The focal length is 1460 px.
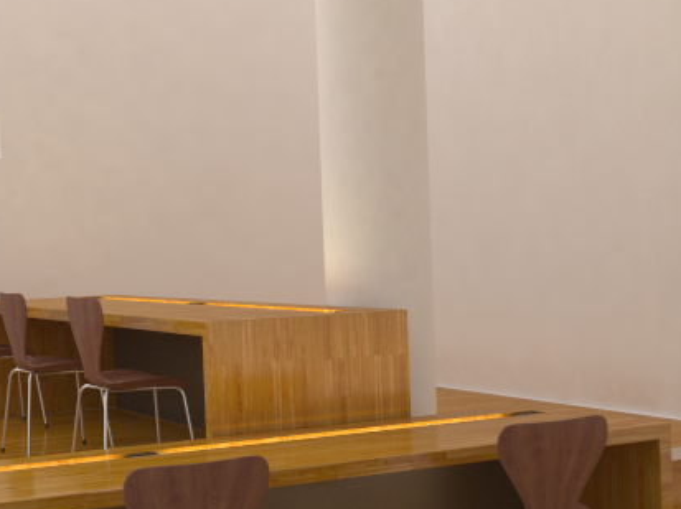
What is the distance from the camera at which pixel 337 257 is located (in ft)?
18.7

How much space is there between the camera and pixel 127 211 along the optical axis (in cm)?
852

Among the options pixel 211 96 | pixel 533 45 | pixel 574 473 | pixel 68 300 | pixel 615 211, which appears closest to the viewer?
pixel 574 473

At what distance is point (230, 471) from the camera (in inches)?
145

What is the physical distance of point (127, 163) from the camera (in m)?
8.52

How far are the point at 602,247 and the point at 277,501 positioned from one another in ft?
9.01

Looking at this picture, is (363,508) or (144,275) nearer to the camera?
(363,508)

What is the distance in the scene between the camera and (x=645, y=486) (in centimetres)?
476

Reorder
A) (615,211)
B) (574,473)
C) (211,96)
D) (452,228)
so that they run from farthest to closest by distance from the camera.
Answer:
1. (211,96)
2. (452,228)
3. (615,211)
4. (574,473)

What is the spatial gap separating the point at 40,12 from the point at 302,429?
4.19 m

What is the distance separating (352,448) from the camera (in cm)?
441

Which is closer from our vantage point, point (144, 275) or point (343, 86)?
point (343, 86)

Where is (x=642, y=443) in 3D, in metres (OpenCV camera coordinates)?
(1.00, 0.63, 4.77)

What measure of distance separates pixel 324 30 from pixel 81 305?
1.44 meters

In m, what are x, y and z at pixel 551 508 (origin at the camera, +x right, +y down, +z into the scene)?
(0.62, 0.74, 4.23)

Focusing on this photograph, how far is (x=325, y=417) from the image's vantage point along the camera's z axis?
16.4 feet

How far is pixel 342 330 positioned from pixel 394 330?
210 mm

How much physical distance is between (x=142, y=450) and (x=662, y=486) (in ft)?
5.48

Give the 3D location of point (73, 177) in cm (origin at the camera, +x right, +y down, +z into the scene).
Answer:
(-151, -44, 838)

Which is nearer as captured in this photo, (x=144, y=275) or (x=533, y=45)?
(x=533, y=45)

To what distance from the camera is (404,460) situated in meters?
4.25

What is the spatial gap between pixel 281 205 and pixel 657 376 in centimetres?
305

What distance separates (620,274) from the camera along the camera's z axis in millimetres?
6895
